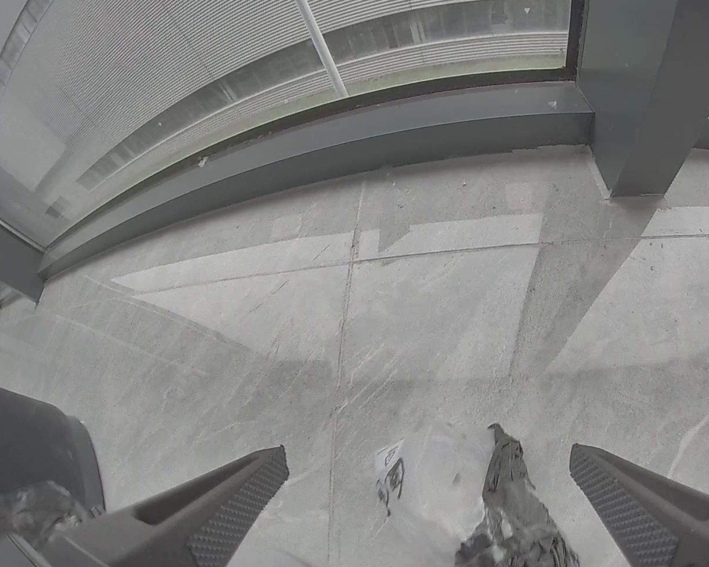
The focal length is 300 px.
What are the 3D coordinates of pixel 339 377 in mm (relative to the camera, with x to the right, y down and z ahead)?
(-14, 79, 255)

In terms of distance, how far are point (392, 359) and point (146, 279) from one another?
1.433 feet

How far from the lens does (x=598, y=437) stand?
15.2cm

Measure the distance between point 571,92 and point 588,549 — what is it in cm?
42.3

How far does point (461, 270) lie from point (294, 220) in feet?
0.691

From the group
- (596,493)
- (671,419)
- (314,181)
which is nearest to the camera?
(596,493)

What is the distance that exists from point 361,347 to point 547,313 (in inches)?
6.24

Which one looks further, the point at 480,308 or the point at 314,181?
the point at 314,181

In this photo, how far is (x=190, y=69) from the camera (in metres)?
0.337

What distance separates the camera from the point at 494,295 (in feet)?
0.759

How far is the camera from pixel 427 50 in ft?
0.950

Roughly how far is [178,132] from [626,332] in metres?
0.616

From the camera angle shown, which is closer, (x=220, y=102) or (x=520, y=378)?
(x=520, y=378)

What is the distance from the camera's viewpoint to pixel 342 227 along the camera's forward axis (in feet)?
1.086

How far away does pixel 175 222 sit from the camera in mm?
492

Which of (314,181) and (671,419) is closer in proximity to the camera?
(671,419)

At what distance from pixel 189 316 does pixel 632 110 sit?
50.8 cm

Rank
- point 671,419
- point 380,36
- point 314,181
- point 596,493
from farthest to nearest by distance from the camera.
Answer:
point 314,181 → point 380,36 → point 671,419 → point 596,493

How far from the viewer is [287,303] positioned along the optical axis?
0.314 metres

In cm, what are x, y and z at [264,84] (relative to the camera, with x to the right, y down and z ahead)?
(-12.6, -25.3, 35.6)

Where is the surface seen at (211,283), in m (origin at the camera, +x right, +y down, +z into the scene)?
(-0.183, -0.001, 0.381)

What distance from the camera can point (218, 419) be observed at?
28.7 centimetres

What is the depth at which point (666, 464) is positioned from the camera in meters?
0.118
